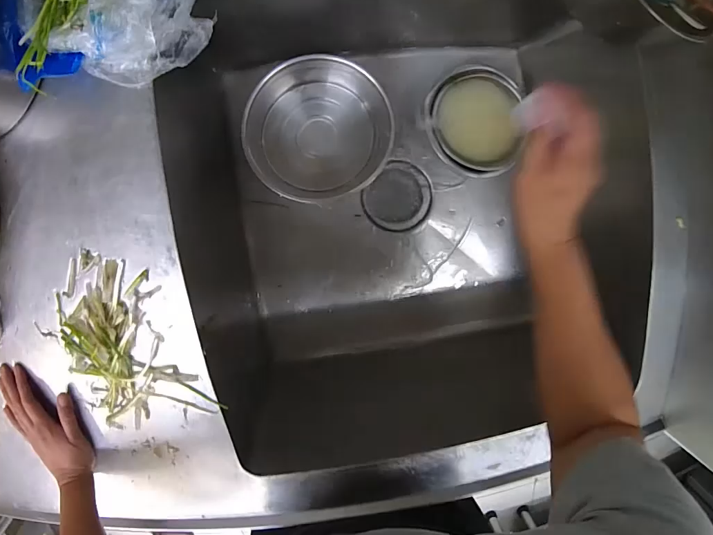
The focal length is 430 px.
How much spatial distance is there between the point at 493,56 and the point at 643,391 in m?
0.57

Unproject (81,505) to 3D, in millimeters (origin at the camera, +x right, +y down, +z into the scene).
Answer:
(-318, 265, 351)

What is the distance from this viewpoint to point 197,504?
17.07 inches

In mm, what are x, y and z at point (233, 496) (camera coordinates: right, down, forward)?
(-147, 266, 432)

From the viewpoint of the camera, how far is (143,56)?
311 millimetres

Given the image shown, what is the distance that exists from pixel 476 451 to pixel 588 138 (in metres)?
0.36

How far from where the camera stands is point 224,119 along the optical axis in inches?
24.19

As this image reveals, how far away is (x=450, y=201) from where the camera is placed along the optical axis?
68.7 cm

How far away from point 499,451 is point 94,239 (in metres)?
0.50

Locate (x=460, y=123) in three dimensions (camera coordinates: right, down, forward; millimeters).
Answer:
(151, -212, 584)

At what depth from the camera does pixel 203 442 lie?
16.34 inches

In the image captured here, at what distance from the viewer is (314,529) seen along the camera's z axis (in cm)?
39.9

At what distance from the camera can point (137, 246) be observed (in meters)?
0.36

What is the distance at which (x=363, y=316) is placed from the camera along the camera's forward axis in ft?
2.34

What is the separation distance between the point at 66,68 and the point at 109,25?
9.0cm

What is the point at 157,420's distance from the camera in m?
0.41
